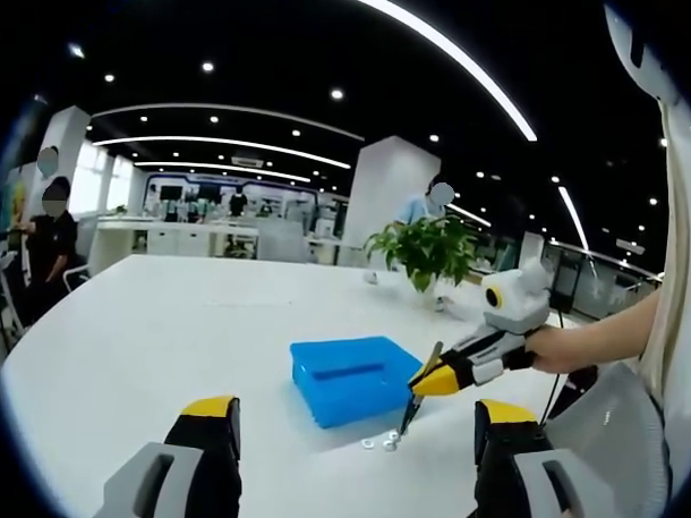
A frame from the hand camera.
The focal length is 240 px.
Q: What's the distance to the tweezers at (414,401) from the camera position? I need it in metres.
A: 0.219 meters.
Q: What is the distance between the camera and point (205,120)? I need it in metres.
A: 3.207 meters.
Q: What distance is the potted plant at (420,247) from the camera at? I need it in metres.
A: 0.715 meters.
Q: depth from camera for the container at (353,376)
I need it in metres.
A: 0.334 meters.
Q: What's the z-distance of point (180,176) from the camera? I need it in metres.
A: 4.257 meters.
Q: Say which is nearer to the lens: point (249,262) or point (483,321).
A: Point (483,321).
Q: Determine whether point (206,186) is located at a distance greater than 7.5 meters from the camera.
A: Nope.
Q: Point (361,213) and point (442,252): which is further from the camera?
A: Point (361,213).
